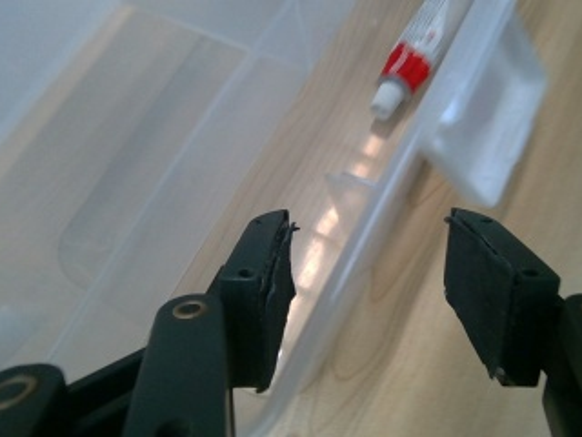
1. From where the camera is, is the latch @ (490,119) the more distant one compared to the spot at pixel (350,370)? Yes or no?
No.
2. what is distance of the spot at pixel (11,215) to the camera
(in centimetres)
About 26.7cm.
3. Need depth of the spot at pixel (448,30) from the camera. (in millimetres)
About 224mm.
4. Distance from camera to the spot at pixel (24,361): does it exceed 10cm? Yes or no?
Yes.
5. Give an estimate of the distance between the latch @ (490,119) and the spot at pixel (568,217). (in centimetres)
About 8.2cm.
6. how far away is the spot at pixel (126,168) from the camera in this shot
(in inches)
About 10.3in.
